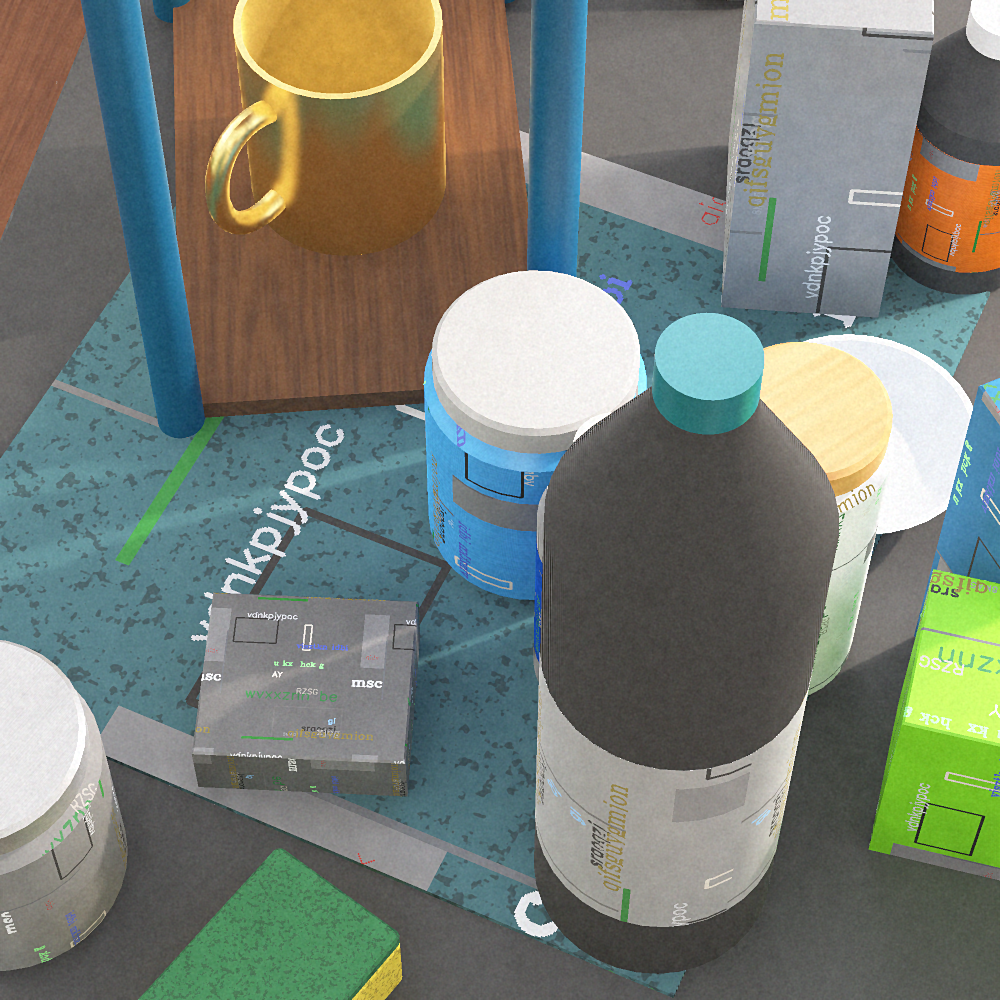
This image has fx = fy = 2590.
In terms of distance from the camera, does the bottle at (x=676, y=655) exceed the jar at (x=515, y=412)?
Nope.
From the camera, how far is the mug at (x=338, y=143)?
105.4 centimeters.
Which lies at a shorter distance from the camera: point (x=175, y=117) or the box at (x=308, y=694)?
The box at (x=308, y=694).
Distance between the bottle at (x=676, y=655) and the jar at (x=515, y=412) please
20.6 centimeters.
